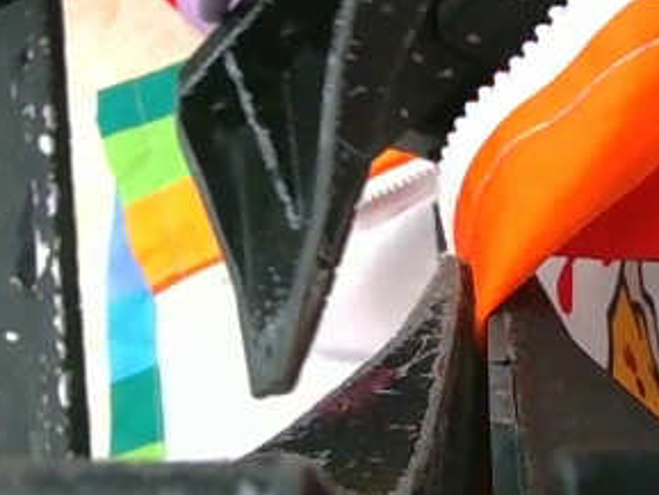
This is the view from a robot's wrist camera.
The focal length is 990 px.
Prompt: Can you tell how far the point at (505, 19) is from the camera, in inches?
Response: 9.2 in.

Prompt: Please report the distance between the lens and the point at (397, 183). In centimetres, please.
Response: 37.9 cm.

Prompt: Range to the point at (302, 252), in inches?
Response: 8.3 in.

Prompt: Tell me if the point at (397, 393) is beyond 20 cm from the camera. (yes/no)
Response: No.

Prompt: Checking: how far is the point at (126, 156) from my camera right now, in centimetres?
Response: 44.7 cm.

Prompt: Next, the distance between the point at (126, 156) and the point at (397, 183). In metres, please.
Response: 0.132 m.

